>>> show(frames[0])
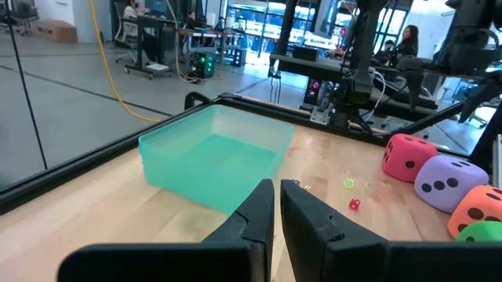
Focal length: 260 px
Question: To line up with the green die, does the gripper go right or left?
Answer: Right.

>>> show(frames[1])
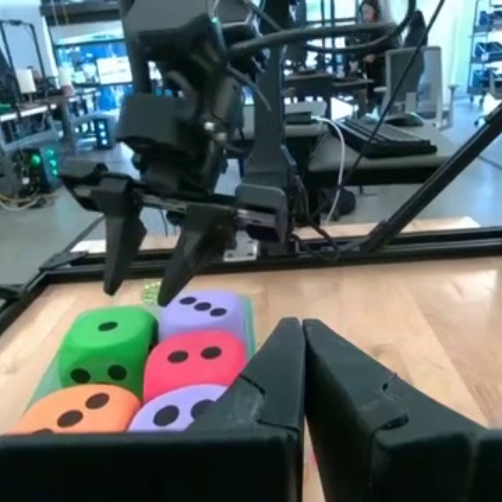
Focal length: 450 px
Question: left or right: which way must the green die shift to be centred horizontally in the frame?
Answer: Right.

